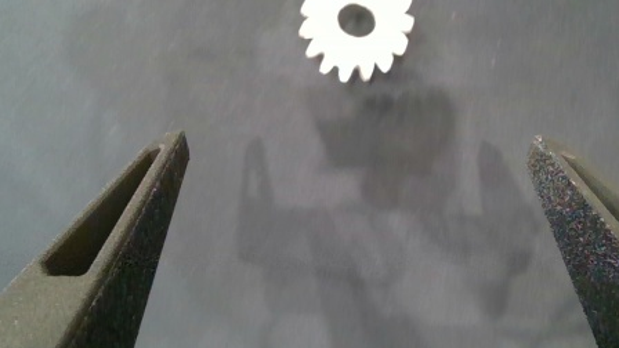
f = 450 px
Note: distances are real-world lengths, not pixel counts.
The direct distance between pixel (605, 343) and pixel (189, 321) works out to 0.176 m.
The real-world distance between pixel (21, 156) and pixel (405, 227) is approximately 0.181 m.
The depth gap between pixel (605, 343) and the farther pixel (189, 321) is 0.127 m.
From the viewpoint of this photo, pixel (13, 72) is 0.206 m away.
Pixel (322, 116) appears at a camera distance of 0.196 m.
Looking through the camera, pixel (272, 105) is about 0.197 m away.
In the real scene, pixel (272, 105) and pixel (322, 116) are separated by 0.022 m, point to point.
